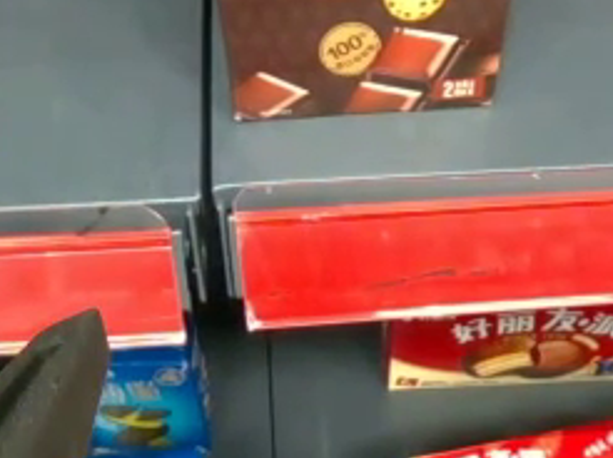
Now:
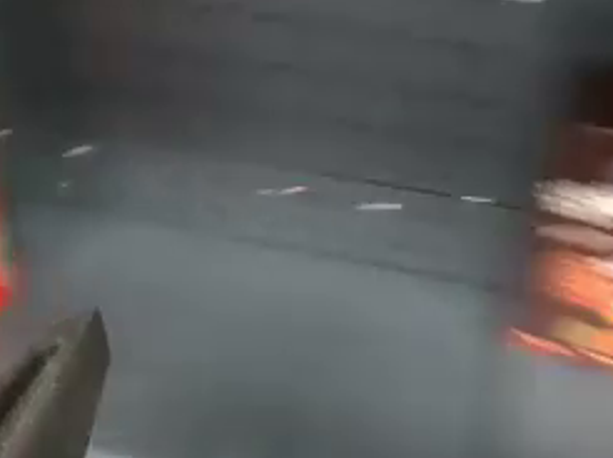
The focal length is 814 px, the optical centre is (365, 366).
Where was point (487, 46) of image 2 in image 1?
out of view
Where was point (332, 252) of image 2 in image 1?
out of view
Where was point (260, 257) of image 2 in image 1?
out of view
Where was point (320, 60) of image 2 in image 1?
out of view
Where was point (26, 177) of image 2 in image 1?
out of view
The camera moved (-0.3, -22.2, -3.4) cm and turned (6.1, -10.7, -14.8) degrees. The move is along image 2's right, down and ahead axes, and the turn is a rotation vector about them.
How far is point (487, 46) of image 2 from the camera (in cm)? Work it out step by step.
In image 1: out of view, so can't triangulate
Depth ≈ 38.9 cm
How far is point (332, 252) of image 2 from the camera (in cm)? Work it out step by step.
In image 1: out of view, so can't triangulate
Depth ≈ 50.4 cm
